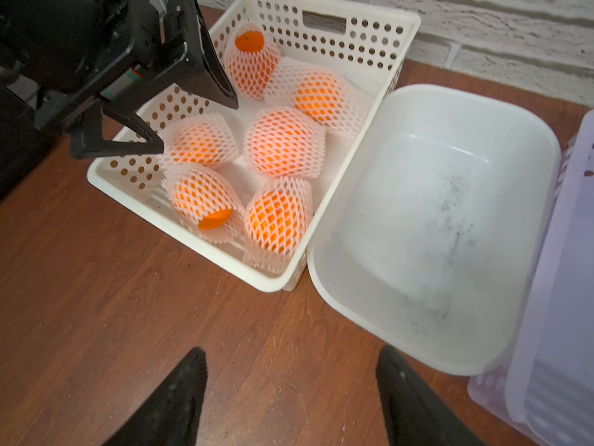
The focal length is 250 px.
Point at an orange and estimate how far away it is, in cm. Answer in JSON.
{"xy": [318, 98], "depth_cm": 31.4}
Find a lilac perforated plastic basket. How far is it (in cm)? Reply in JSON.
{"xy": [576, 389], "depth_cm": 20.7}
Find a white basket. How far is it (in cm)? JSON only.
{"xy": [365, 42], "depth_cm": 34.2}
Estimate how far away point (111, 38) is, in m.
0.16
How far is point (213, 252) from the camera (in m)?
0.21
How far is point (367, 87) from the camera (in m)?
0.36
